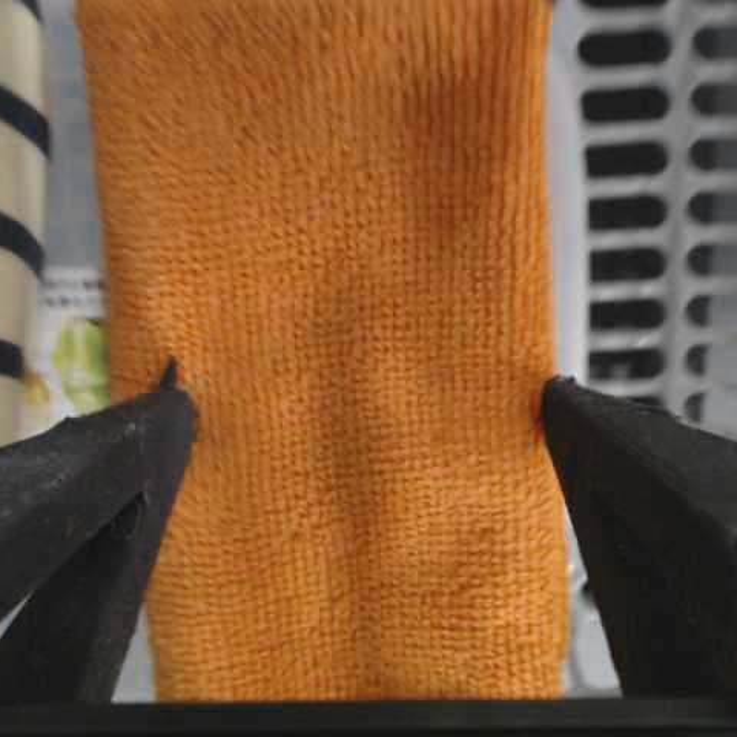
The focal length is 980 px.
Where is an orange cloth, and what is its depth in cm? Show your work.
Location: (330, 340)
Opposite edges: (110, 355), (551, 341)
Size in the image = sqrt((551 - 110)**2 + (355 - 341)**2) = 441 px
True size ~ 7.4 cm
Depth = focal length * true size / size in the image = 980 * 7.4 / 441 = 16.4 cm
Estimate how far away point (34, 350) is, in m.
0.18
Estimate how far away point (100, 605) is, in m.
0.13
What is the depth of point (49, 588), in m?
0.13
